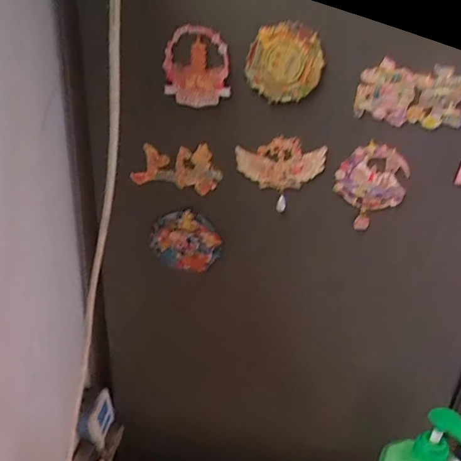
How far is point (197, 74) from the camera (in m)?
0.455
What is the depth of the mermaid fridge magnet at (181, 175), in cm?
53.0
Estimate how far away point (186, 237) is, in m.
0.570
